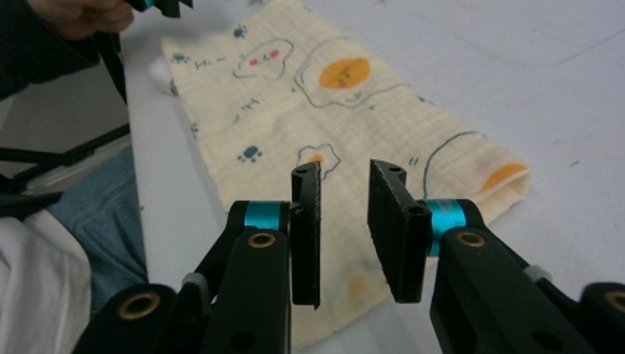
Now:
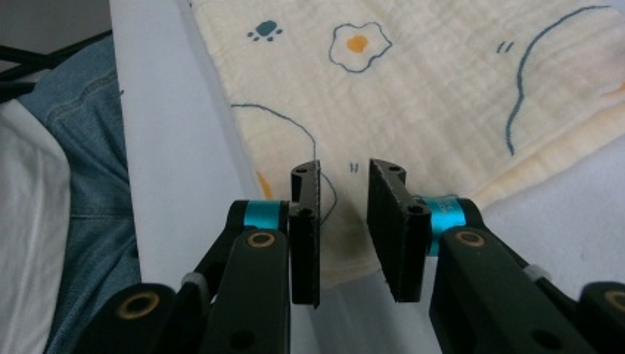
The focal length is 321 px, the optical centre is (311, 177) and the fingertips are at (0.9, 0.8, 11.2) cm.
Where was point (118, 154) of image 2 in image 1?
[132, 250]
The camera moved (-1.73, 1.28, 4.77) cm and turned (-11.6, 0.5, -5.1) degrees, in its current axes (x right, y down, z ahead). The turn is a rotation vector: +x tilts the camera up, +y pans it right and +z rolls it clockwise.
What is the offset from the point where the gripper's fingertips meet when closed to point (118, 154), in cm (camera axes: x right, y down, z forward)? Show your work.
Same point in image 1: (132, 250)
Lens distortion: small, but the shift is too small to rely on once the turn is undone
Depth ≈ 28.6 cm
Right of the camera = (x - centre x) × depth / focal length = (118 - 311) × 28.6 / 321 = -17.2 cm
Down from the camera = (y - centre y) × depth / focal length = (154 - 177) × 28.6 / 321 = -2.0 cm
Offset = (right, down, depth) - fingertips = (-17.2, -2.0, 28.6) - (0.9, 0.8, 11.2) = (-18.1, -2.8, 17.4) cm
Would closing now pinch that exact spot? no
